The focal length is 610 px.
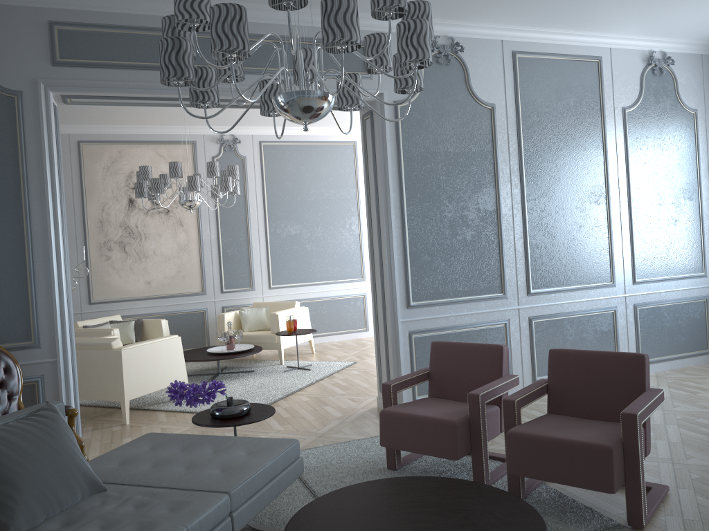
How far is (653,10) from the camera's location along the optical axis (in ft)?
14.4

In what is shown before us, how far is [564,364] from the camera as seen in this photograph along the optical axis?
2.96 metres

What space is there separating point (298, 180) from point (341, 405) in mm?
3804

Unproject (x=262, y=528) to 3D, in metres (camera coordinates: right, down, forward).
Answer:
(-0.39, 1.17, 2.61)

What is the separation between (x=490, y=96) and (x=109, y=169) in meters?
4.52

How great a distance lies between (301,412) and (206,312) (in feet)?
10.4

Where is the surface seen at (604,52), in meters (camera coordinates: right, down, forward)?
(2.00, -1.62, 4.91)

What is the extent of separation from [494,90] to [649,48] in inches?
62.2

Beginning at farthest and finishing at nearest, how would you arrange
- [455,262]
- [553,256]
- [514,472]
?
[553,256]
[455,262]
[514,472]

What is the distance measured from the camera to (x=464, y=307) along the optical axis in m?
4.43

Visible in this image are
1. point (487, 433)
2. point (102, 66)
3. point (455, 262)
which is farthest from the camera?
point (455, 262)

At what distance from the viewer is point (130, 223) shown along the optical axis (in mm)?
7053

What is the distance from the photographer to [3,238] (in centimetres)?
339

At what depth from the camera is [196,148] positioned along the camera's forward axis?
732 cm

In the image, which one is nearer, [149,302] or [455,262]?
[455,262]

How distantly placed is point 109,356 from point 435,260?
2526mm

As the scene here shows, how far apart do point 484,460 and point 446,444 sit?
0.20 metres

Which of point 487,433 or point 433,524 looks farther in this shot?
point 487,433

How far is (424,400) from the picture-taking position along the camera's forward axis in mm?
3286

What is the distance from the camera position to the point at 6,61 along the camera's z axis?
134 inches

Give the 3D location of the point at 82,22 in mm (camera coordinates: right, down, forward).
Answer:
(-1575, -1345, 3549)

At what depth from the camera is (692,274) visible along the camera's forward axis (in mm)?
5208

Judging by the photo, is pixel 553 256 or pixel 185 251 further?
pixel 185 251
